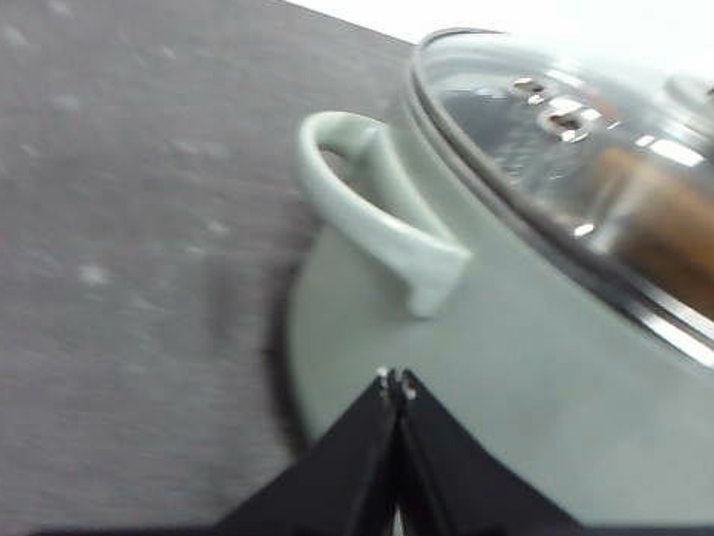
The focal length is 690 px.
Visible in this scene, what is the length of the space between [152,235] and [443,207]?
0.641 ft

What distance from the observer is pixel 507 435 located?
19.1 cm

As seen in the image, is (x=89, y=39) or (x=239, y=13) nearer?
(x=89, y=39)

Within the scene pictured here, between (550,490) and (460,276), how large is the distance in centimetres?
6.3

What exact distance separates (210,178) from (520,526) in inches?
13.93

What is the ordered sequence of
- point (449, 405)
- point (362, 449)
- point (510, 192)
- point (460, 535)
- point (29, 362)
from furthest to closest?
point (29, 362) → point (449, 405) → point (510, 192) → point (362, 449) → point (460, 535)

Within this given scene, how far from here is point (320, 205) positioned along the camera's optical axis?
19.2cm

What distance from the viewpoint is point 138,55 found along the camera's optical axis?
0.498m

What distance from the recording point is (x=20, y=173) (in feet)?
1.136

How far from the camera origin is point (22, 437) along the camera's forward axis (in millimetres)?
240

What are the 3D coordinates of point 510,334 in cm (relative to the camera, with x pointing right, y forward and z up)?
(4.1, 18.5, -1.8)

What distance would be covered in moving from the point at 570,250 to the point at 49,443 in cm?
18.3

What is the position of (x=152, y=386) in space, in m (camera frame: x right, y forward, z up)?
(-0.078, 0.275, -0.046)

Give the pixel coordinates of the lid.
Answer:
(630, 176)

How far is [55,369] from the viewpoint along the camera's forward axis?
266mm

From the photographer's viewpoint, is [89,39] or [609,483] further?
[89,39]

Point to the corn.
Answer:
(700, 241)

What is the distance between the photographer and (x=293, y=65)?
1.948 feet

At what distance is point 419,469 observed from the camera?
0.313ft
